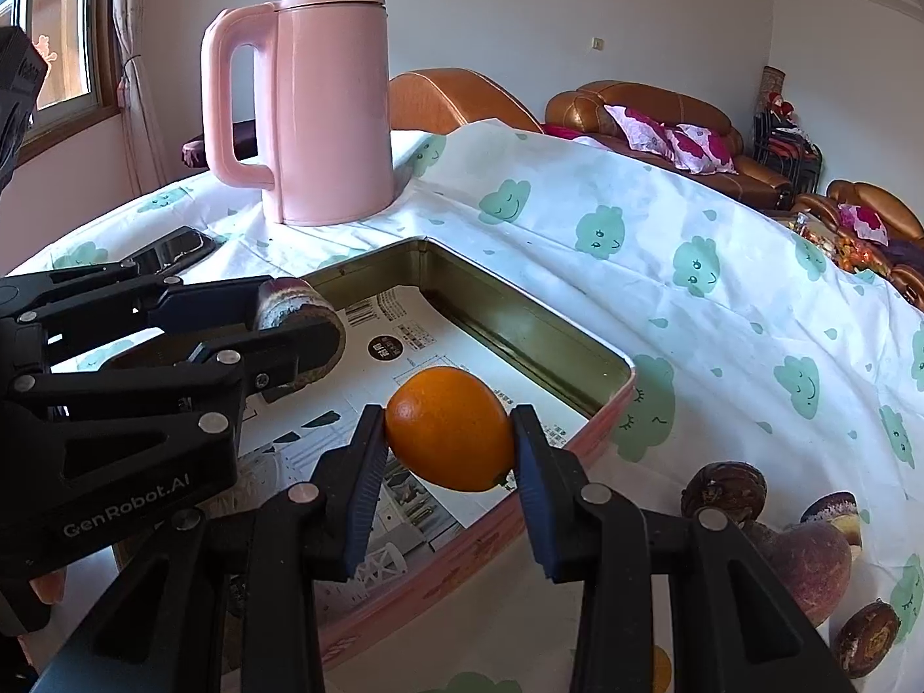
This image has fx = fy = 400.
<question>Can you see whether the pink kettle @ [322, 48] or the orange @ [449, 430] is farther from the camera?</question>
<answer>The pink kettle.</answer>
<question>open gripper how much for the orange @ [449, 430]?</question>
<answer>39 mm.</answer>
